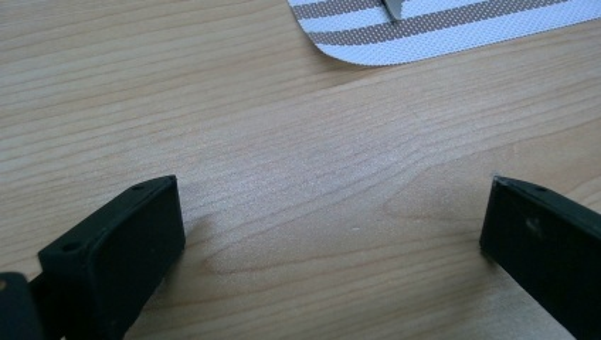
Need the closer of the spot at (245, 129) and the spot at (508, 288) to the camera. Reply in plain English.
The spot at (508, 288) is closer.
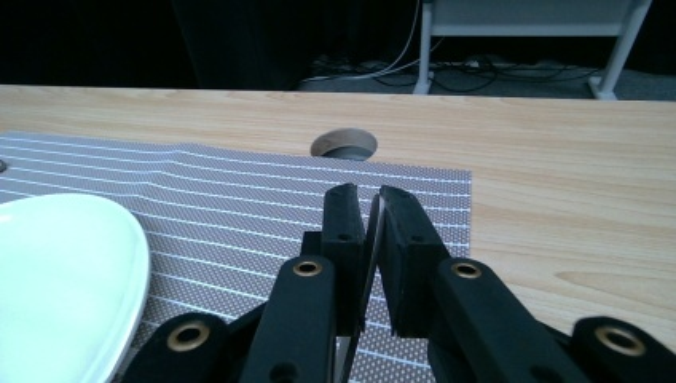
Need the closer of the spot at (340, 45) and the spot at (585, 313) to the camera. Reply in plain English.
The spot at (585, 313) is closer.
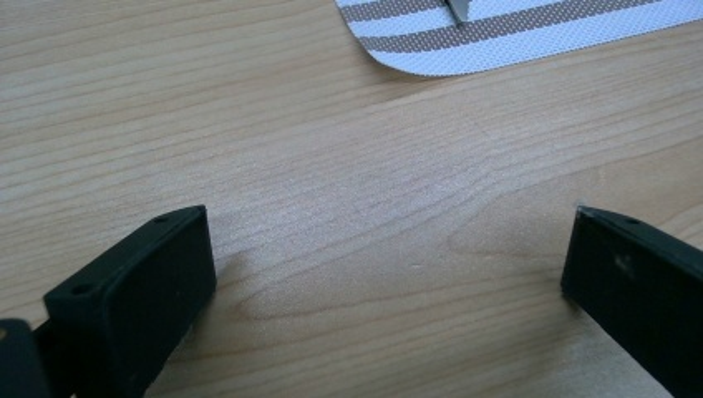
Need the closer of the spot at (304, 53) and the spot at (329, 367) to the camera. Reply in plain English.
The spot at (329, 367) is closer.
